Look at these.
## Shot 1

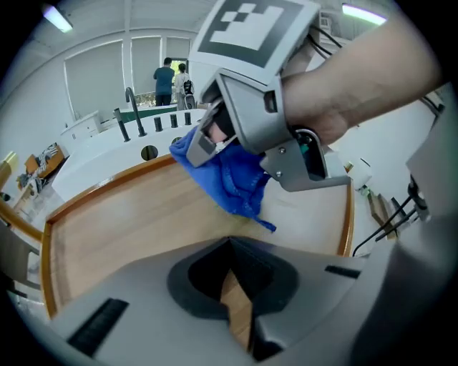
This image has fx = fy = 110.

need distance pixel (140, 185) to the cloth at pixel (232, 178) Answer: approx. 137 millimeters
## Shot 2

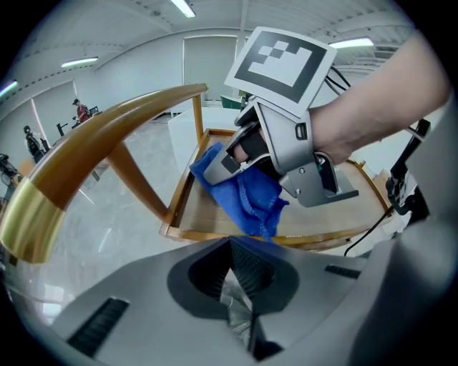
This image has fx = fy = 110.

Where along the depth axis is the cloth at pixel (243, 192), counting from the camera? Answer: approx. 138 millimeters
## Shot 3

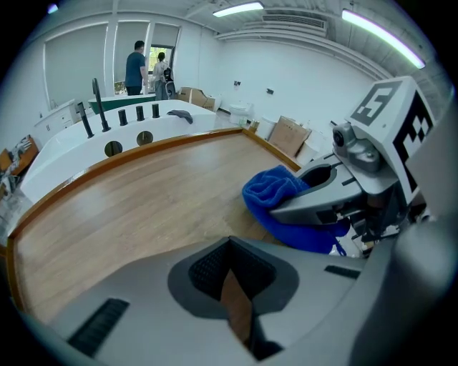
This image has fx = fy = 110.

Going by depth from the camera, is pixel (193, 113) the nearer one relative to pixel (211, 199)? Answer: no
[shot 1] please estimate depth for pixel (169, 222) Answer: approx. 111 millimeters
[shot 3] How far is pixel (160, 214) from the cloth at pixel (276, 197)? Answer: approx. 132 millimeters
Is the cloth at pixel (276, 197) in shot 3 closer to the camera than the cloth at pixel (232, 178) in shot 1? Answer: yes
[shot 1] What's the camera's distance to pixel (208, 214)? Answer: approx. 126 millimeters
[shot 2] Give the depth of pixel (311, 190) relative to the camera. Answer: approx. 103 millimeters
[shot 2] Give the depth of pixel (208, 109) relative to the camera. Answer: approx. 1096 millimeters
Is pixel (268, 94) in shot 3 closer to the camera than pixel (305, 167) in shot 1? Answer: no
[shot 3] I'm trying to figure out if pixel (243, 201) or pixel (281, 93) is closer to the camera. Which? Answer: pixel (243, 201)
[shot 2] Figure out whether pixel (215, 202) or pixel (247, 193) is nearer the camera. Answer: pixel (247, 193)
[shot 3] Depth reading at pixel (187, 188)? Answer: approx. 142 millimeters
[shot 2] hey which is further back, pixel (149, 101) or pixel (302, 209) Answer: pixel (302, 209)
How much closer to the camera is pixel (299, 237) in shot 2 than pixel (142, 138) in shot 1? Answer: 377 millimeters
